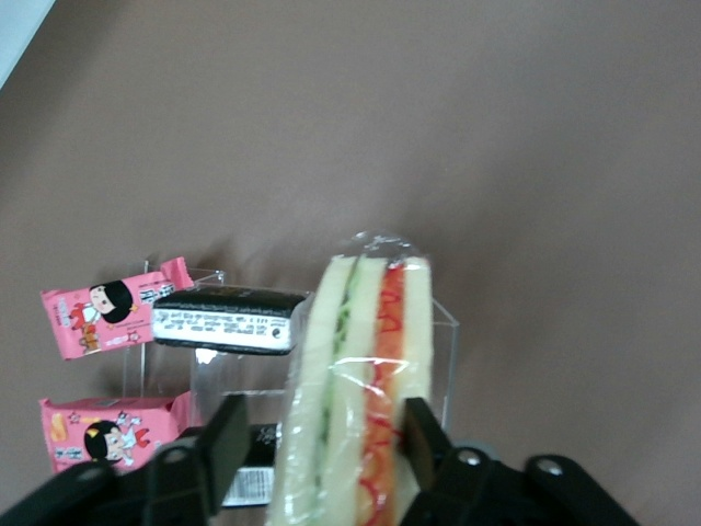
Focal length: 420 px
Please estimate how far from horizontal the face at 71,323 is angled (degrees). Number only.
3
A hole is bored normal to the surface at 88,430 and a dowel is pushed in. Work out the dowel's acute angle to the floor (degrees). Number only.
90
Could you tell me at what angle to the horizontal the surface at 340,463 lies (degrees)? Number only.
37
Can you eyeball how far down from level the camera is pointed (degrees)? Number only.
85
